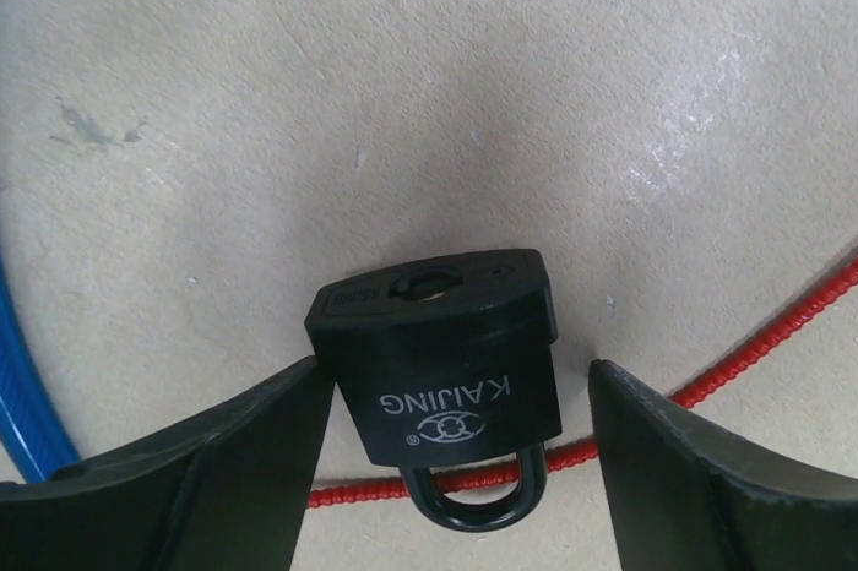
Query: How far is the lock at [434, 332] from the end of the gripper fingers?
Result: ~36 millimeters
